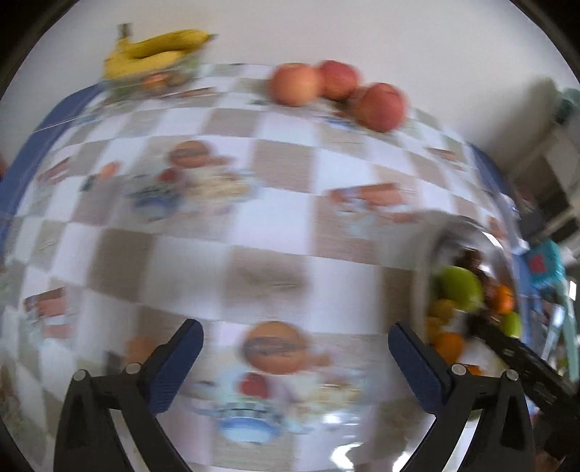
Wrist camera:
Prompt: How far away from the viewer does the spot at pixel (211, 125) sit, in mm? Roughly is fine. Return JSON.
Response: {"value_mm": 215}

Prompt: What depth does the camera see the spot at pixel (242, 139) at, in mm? Roughly is fine. Return JSON.
Response: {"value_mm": 213}

Prompt: For the spot at pixel (359, 136) and the spot at pixel (398, 240), which is farther from the camera? Return JSON.
Response: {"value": "spot at pixel (359, 136)"}

